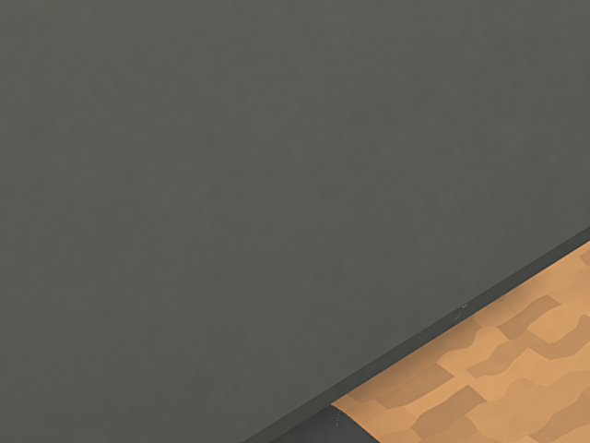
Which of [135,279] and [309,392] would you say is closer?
[135,279]

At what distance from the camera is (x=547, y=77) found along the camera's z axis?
590 millimetres

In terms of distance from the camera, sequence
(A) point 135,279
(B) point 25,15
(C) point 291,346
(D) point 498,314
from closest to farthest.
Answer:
(B) point 25,15
(A) point 135,279
(C) point 291,346
(D) point 498,314

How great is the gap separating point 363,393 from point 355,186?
0.829ft

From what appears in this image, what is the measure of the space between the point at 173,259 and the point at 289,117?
61mm

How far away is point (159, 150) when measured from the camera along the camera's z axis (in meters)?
0.46

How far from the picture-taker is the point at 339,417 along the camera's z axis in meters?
0.74

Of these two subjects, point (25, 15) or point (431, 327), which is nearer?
point (25, 15)

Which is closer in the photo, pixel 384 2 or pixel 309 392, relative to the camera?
pixel 384 2

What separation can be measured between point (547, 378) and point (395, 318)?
202 mm

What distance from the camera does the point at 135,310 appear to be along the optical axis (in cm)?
48.9

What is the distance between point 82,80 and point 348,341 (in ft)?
0.68

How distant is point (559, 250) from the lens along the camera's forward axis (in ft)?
2.21

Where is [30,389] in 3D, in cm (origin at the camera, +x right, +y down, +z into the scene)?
(-8.5, 5.4, 47.4)

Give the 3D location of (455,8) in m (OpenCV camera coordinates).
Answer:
(0.058, -0.076, 0.525)

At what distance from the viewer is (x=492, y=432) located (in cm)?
75.0

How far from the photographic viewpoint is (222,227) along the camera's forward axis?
1.634ft

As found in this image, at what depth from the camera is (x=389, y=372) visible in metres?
0.78

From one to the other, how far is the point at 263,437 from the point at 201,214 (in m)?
0.13

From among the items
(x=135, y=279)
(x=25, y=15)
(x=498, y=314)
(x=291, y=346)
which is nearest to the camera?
(x=25, y=15)

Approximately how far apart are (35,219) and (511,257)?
27.2 cm

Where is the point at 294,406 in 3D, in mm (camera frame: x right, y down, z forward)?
(0, 74, 587)

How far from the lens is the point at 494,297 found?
25.80 inches
